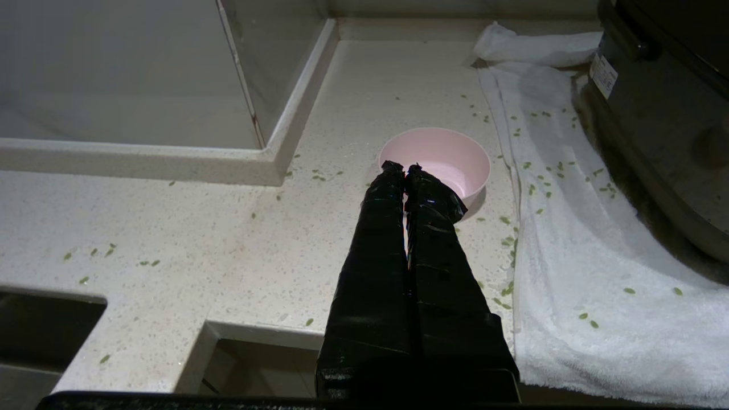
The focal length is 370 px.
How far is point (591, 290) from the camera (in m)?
0.316
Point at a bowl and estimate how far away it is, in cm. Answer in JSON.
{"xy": [449, 155], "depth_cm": 40.1}
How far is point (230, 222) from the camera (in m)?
0.368
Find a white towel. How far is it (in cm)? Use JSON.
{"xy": [644, 352], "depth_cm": 28.2}
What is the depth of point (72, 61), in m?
0.309
